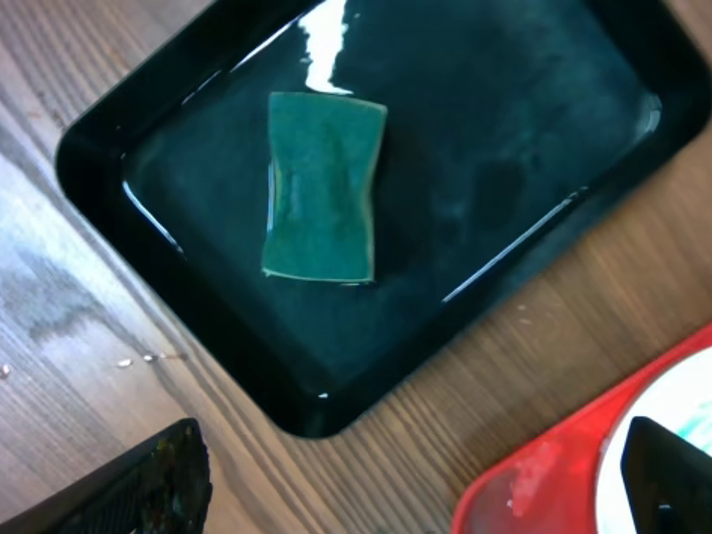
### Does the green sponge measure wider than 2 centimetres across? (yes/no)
yes

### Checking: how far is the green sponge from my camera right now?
roughly 23.1 centimetres

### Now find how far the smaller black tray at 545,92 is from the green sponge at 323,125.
roughly 12.1 centimetres

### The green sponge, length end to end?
roughly 8.7 centimetres

